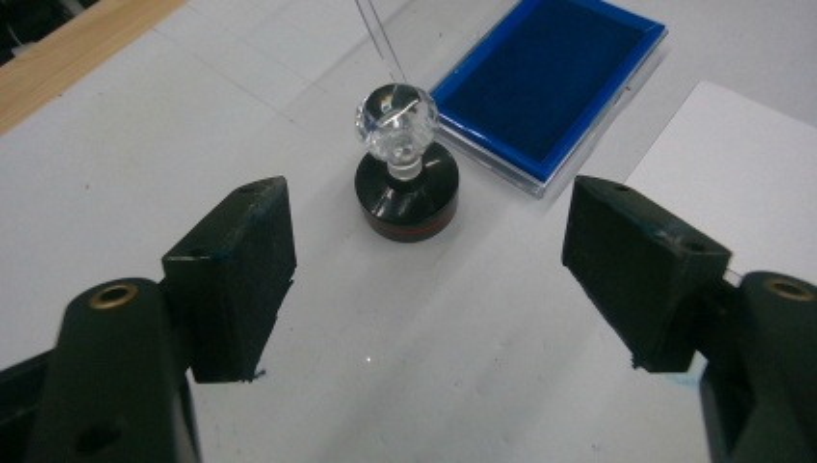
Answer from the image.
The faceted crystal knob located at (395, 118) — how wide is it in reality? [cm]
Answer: 3.4 cm
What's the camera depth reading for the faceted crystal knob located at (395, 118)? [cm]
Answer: 16.7 cm
